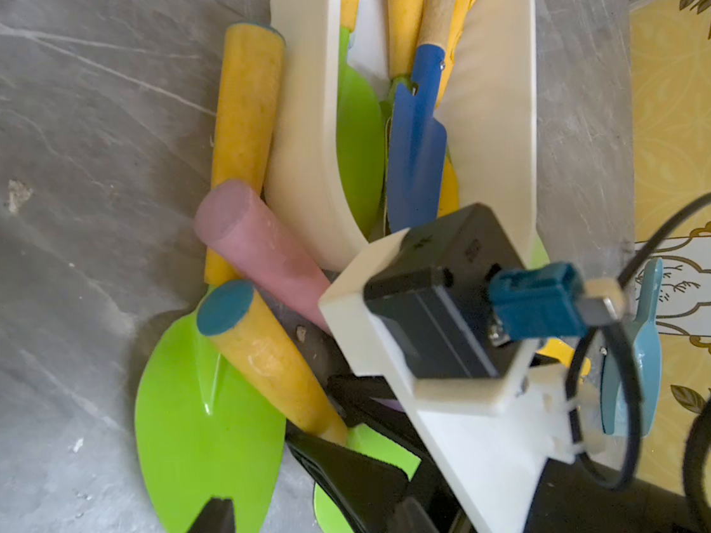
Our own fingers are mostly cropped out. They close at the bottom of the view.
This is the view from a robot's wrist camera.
**Give the two-axis move, ignoring depth, that centers the gripper on the blue metal shovel seen at x=418, y=134.
1) right by 2.7 inches, up by 1.9 inches
2) right by 2.7 inches, down by 1.9 inches
3) left by 2.7 inches, up by 1.9 inches
4) left by 2.7 inches, down by 1.9 inches**
1

**Give me the range from the camera to the blue metal shovel seen at x=418, y=134.
1) 9.9 inches
2) 5.4 inches**
1

